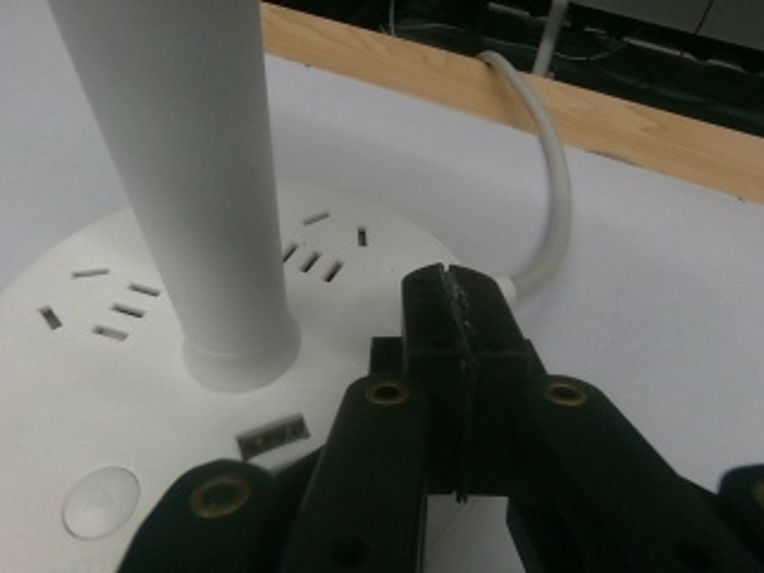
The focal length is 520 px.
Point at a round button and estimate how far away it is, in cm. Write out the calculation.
Position in the image: (101, 504)
Edges: (65, 503), (137, 503)
Size in pixels = 137 - 65 = 72 px
Physical size ≈ 1.2 cm
Distance from the camera = focal length * physical size / size in pixels = 520 * 1.2 / 72 = 8.7 cm
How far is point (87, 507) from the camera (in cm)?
8.8
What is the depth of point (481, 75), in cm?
31.1
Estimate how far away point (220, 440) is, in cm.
9.7
